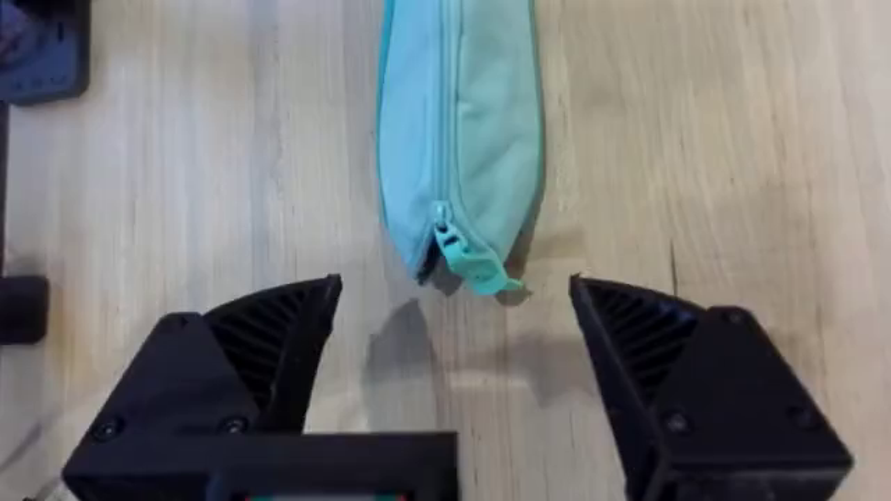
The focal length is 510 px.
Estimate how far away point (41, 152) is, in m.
0.370
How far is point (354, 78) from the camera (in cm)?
32.3
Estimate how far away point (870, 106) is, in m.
0.260
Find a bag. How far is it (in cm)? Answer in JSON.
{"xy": [460, 88], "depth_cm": 21.6}
